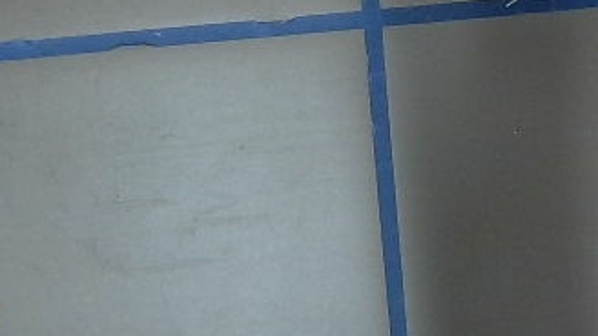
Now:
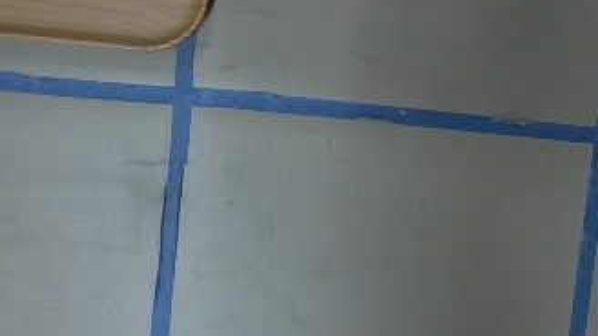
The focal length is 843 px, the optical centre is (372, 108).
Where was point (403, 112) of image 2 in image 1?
[159, 33]
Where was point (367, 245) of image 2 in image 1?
[153, 174]
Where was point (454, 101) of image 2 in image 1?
[208, 12]
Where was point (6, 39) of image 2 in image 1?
out of view
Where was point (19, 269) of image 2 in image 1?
out of view
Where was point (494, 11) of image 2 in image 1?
out of view
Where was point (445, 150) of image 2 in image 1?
[211, 64]
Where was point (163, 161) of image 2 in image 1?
out of view
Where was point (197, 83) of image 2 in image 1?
out of view
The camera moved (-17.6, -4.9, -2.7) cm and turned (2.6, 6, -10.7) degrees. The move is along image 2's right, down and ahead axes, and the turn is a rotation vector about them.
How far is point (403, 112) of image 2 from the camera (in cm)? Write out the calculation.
Same point in image 1: (159, 33)
Lens distortion: small
Without the rotation = (159, 33) rotated by (-2.6, -6, 10.7) degrees = (79, 22)
Parallax in x = 79 − 403 = -324 px
Pixels from centre = 79 − 372 = -293 px
Depth = (focal length × move right − pixels from centre × move ahead) ÷ parallax = (843 × (-17.6) − (-293) × (-2.7)) ÷ (-324) = (-14836.8 − 791.1) ÷ (-324) = -15627.9 ÷ (-324) = 48.2 cm
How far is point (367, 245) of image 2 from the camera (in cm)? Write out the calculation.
Same point in image 1: (153, 174)
Lens distortion: small
Without the rotation = (153, 174) rotated by (-2.6, -6, 10.7) degrees = (43, 163)
Parallax in x = 43 − 367 = -324 px
Pixels from centre = 43 − 372 = -329 px
Depth = (focal length × move right − pixels from centre × move ahead) ÷ parallax = (843 × (-17.6) − (-329) × (-2.7)) ÷ (-324) = (-14836.8 − 888.3) ÷ (-324) = -15725.1 ÷ (-324) = 48.5 cm
